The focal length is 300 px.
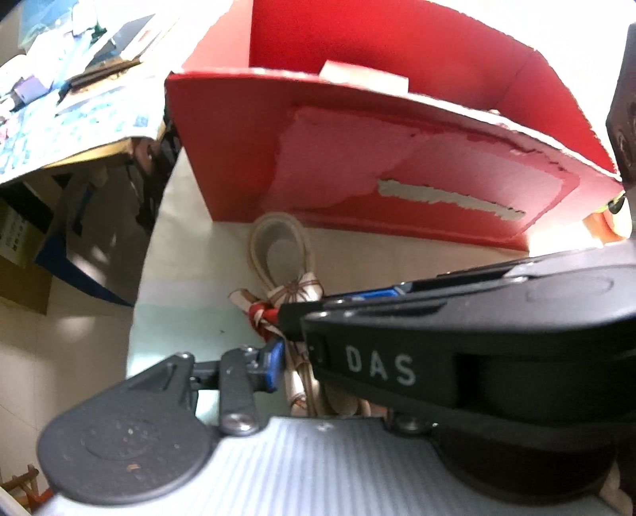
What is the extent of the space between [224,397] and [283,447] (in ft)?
0.085

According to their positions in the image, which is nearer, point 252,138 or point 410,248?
point 252,138

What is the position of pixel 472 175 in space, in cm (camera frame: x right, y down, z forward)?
(8.1, -4.9, 14.1)

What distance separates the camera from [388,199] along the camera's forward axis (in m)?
0.176

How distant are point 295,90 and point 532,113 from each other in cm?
30.8

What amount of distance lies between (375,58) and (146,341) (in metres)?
0.325

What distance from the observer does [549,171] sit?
122mm

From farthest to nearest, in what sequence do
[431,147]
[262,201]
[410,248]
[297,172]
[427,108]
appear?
[410,248] > [262,201] > [297,172] > [431,147] > [427,108]

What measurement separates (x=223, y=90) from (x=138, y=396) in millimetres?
112

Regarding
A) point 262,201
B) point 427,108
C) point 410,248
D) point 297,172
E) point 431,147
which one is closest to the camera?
point 427,108

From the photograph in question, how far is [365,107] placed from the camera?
106mm

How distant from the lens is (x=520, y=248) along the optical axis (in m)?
0.230

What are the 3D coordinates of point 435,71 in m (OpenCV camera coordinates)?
(0.115, -0.203, 0.239)

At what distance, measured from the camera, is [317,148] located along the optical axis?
0.133 m

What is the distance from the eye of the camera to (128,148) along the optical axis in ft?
0.850

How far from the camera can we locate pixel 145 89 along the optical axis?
265 millimetres

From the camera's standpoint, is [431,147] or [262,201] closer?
[431,147]

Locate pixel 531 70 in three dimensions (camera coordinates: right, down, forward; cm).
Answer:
(21.9, -20.7, 19.6)

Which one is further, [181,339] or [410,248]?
[410,248]

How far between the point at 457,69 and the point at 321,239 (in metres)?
0.233

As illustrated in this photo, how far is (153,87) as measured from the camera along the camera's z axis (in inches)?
10.52

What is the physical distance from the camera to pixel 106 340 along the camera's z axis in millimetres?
804
